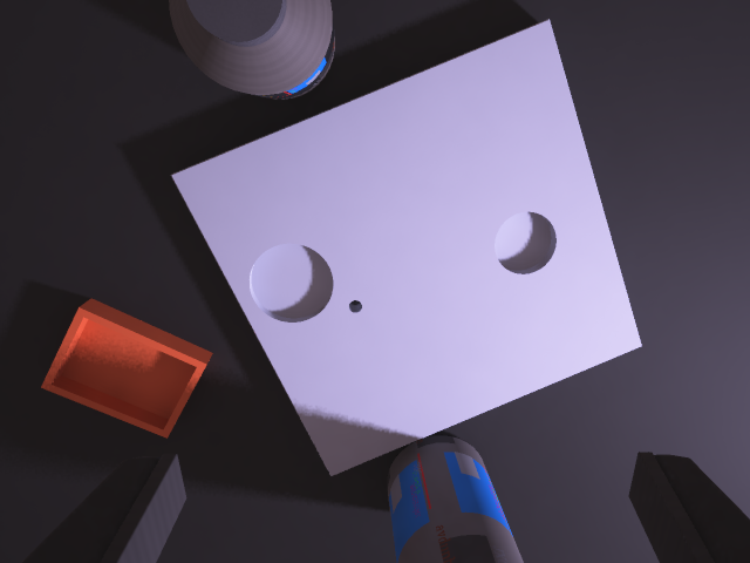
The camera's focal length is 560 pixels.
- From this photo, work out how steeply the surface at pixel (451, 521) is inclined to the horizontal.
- Roughly 90°
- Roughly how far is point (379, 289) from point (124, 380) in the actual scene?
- Roughly 15.8cm
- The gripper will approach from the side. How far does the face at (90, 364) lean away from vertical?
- Roughly 90°
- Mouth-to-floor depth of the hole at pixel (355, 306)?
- Roughly 1.4cm
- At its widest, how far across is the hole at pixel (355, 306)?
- Roughly 0.8cm
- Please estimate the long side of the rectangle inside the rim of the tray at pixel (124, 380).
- Roughly 6.4cm
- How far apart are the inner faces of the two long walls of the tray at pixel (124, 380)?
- Roughly 4.5cm
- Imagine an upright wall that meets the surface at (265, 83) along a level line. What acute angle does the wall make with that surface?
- Roughly 35°
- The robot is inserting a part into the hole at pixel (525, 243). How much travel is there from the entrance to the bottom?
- Roughly 0.9cm
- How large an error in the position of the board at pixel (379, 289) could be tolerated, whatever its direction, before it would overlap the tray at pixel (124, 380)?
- Roughly 3.2cm
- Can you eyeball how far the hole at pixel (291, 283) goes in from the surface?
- Roughly 0.7cm
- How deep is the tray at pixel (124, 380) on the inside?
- Roughly 1.2cm
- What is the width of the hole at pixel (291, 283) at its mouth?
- Roughly 4.6cm
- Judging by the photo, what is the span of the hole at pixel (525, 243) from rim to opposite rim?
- Roughly 3.7cm
